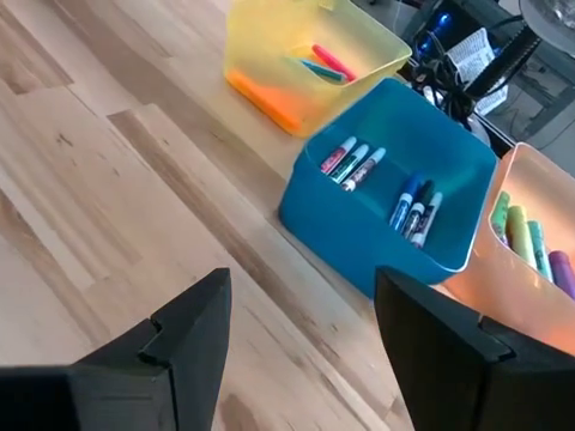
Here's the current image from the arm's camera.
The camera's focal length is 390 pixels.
For the arm to point straight at the orange bin @ (x=503, y=304), its up/down shift in the gripper's own frame is 113 millimetres down.
Of the markers @ (x=351, y=163) and the blue bin @ (x=346, y=234), the one the claw is nearest to is the blue bin.
Horizontally, the yellow bin @ (x=266, y=98) is offset from the gripper to the left.
Laterally, the orange bin @ (x=503, y=304) lies away from the gripper tips by 168 millimetres to the right.
Projected onto the approach axis, the distance from the fingertips to the orange bin @ (x=503, y=304) comes to 157 millimetres.
For the arm to point straight at the yellow bin @ (x=266, y=98), its up/down shift in the gripper's own frame is 30 millimetres up.
